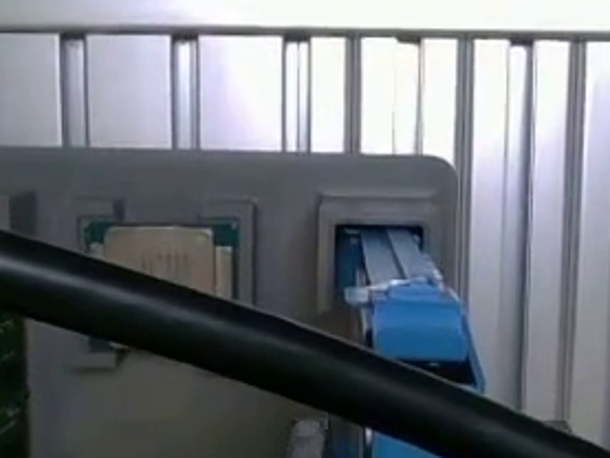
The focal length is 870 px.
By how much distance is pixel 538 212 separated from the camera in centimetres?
30.9

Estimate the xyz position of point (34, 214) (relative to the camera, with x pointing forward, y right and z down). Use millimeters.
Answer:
(304, -92, -5)

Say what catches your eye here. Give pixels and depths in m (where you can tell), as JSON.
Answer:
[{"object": "disk", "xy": [419, 326], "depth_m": 0.147}, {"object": "black cable", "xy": [102, 309]}]

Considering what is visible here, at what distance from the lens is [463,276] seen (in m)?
0.31

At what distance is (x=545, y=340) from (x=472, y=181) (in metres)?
0.07

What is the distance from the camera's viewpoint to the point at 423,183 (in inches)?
11.88

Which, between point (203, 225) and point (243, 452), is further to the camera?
point (243, 452)

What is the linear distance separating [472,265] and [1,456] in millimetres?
177

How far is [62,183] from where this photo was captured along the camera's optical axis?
0.31 m

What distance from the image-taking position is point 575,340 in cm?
31.3

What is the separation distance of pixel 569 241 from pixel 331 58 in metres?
0.11

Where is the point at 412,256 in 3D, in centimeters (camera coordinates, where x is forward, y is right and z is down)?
(22.0, 2.8, 0.7)

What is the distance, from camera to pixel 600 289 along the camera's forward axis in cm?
31.1

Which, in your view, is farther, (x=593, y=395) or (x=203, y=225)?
(x=593, y=395)

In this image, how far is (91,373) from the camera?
0.32 meters

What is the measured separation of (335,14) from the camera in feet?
1.00

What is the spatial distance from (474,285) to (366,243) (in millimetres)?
78
